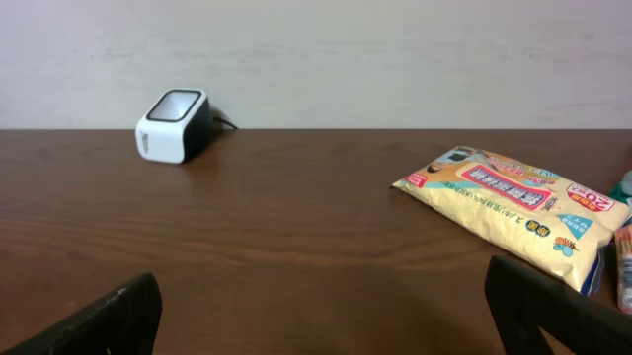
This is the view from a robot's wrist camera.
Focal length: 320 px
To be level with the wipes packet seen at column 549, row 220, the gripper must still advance 7.6 in.
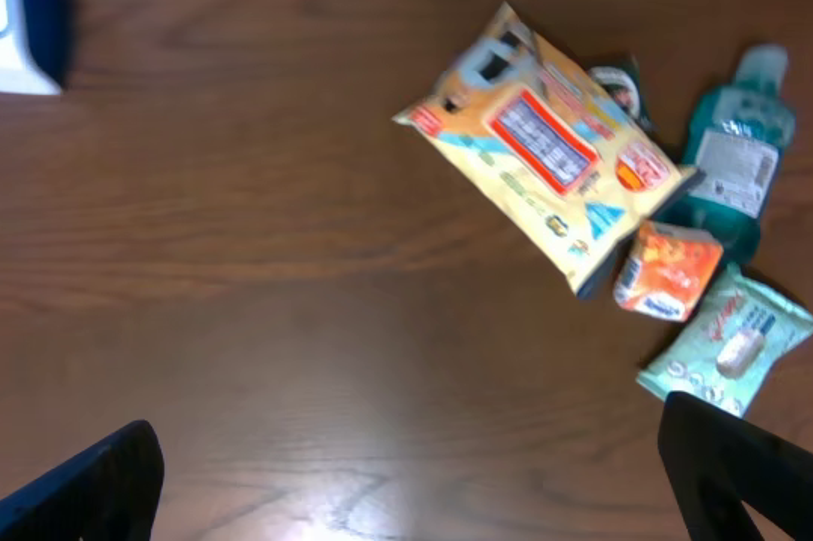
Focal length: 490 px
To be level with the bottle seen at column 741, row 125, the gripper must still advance 12.9 in.
